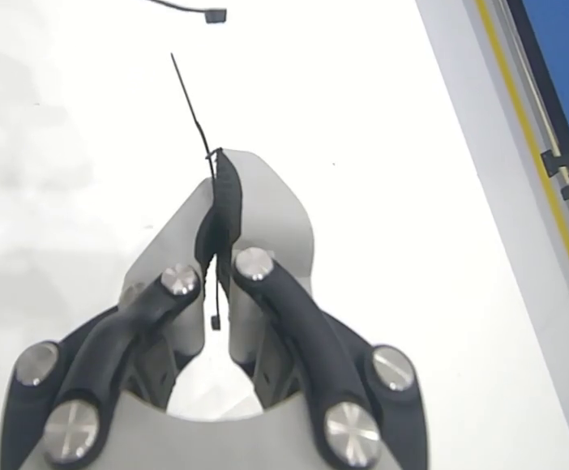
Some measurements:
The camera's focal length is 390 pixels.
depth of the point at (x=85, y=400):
6.0 cm
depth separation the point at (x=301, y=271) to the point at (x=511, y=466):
34.7 cm
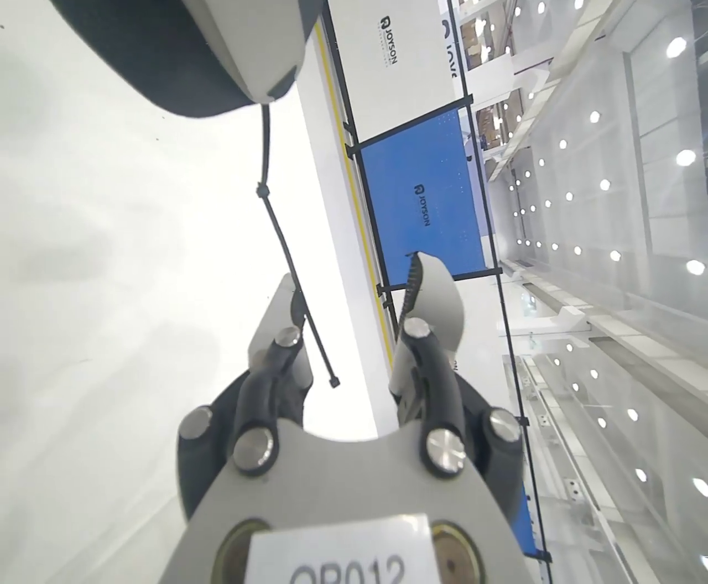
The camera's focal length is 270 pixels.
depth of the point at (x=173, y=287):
22.8 cm
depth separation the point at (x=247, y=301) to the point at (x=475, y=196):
184.3 cm
